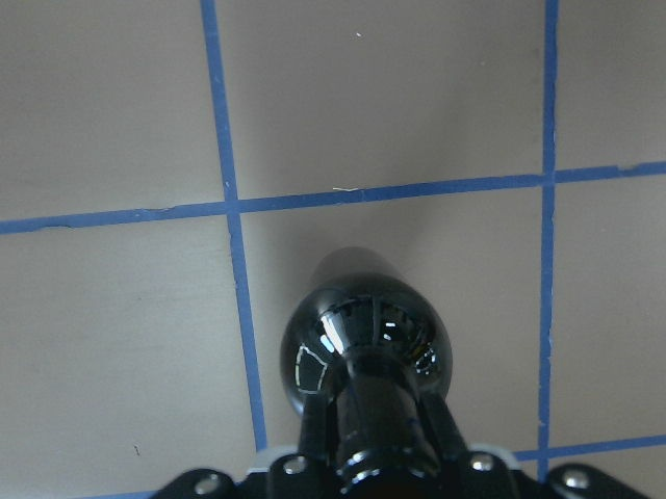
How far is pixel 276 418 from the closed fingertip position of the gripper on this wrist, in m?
0.26

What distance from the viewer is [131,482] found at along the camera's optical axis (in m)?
0.40

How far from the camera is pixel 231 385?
0.39 meters

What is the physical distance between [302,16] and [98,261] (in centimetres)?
23.5

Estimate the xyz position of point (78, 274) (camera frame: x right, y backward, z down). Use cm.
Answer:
(-19.7, -36.6, 2.0)

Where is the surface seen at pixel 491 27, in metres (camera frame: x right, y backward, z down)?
(0.110, -0.343, -0.158)

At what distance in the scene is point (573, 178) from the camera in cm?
36.9

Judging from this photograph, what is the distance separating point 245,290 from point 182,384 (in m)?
0.09

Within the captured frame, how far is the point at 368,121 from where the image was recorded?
1.157 ft

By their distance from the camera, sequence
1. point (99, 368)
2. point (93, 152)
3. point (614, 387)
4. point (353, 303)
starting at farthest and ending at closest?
point (614, 387), point (99, 368), point (93, 152), point (353, 303)

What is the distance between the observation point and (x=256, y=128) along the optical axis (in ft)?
1.15

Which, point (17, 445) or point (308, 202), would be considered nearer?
point (308, 202)

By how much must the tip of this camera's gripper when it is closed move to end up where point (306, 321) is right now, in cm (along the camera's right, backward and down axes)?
(-2.4, -3.1, -2.9)

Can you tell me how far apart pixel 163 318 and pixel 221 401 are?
3.27 inches

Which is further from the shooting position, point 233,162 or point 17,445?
point 17,445

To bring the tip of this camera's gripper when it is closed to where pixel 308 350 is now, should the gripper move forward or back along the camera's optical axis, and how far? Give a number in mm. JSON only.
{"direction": "forward", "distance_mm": 26}

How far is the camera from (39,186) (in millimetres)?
351

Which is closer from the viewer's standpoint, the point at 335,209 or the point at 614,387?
the point at 335,209

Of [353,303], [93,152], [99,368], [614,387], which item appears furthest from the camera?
[614,387]

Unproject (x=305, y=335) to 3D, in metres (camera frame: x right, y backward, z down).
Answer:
(-0.013, -0.189, 0.034)

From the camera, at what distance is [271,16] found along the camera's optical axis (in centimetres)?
33.4

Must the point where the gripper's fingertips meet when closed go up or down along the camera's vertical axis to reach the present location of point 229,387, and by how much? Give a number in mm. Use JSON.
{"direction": "down", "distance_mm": 54}

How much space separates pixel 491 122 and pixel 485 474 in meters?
0.30

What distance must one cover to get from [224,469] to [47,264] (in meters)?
0.22

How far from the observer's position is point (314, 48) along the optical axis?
0.34m

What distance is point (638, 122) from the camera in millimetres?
362

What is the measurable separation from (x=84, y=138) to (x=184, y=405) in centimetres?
22.0
